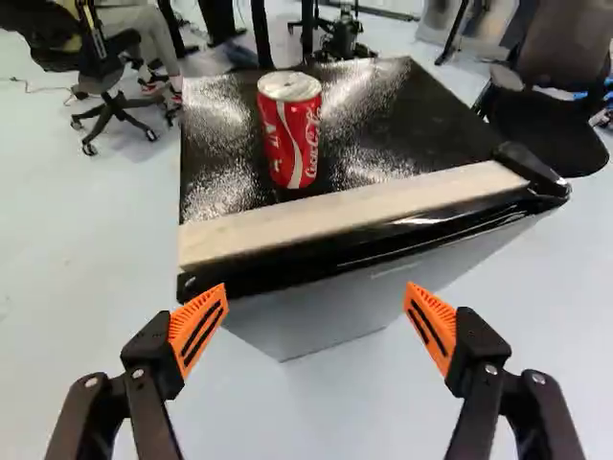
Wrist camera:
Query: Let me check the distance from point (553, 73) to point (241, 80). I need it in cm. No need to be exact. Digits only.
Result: 139
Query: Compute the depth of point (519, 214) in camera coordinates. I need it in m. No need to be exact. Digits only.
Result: 0.28
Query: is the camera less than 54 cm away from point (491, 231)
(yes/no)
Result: yes
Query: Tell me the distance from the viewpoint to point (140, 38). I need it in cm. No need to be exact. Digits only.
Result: 132
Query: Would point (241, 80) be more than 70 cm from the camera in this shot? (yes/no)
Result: no
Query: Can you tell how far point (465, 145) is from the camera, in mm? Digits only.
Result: 334
